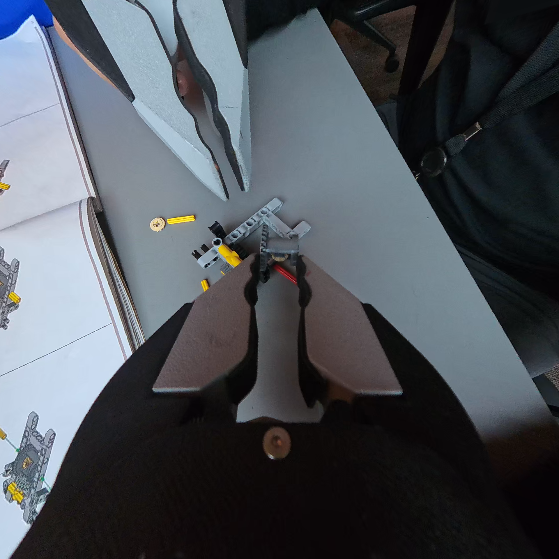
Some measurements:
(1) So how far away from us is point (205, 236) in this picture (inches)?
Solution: About 7.9 inches
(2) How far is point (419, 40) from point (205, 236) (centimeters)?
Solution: About 51.6 centimeters
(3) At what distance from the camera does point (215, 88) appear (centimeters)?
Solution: About 12.8 centimeters
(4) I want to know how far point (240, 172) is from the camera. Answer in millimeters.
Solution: About 144 millimeters
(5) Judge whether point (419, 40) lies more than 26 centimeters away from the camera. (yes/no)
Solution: Yes
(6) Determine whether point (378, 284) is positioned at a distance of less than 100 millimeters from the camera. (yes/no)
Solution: No
